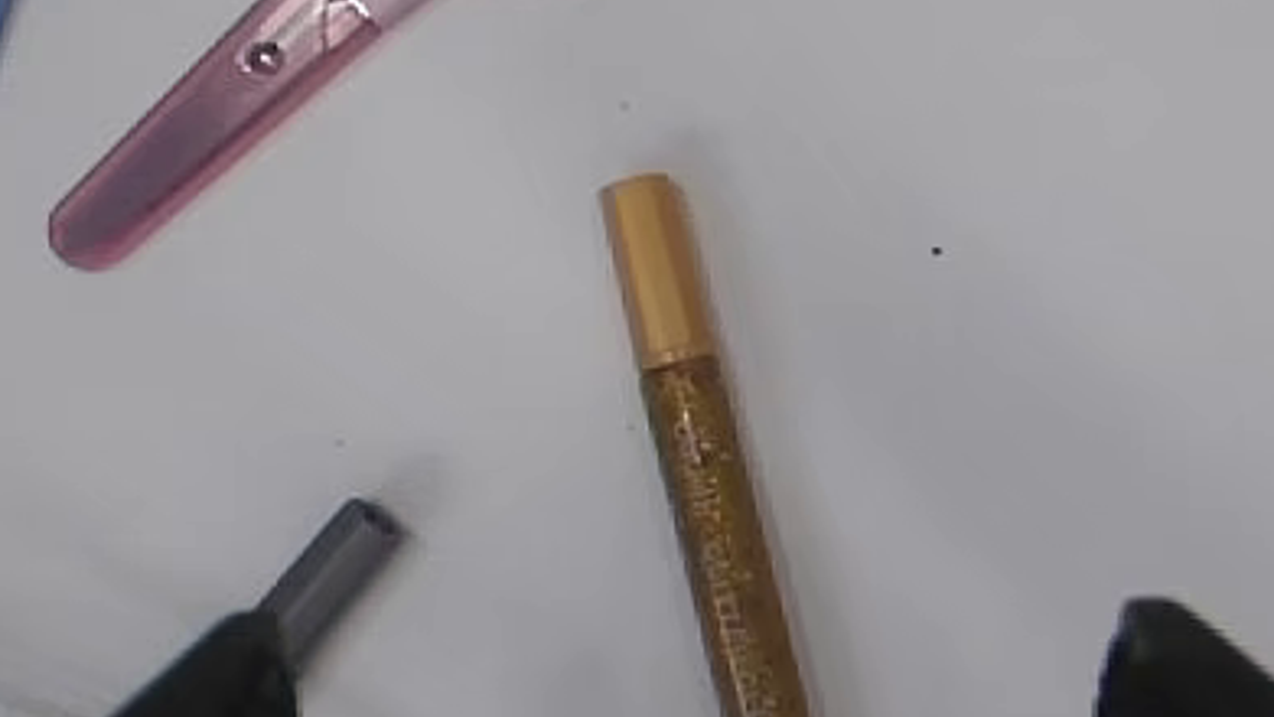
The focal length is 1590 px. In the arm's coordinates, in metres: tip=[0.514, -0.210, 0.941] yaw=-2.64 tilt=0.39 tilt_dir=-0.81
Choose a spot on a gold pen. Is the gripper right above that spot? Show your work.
Gold pen: at (734, 581)
Spot straight below the gripper: (763, 422)
Offset right in the image ≈ -0.005 m
Offset up in the image ≈ -0.025 m
Image right, in the arm's axes = (cos(yaw), sin(yaw)) = (cos(-2.64), sin(-2.64)) = (-0.877, -0.481)
Image up, in the arm's axes = (-sin(yaw), cos(yaw)) = (0.481, -0.877)
Move = offset right × image right + offset up × image up = -0.005 × (-0.877, -0.481) + (-0.025) × (0.481, -0.877) = (-0.008, 0.024) m
Goal = tip + move = (0.514, -0.210) + (-0.008, 0.024) = (0.506, -0.186) m
Length of the move = √((-0.008)² + 0.024²) = 0.025 m
Lined up (within 0.02 m)? 0.025 ≥ 0.02, so no
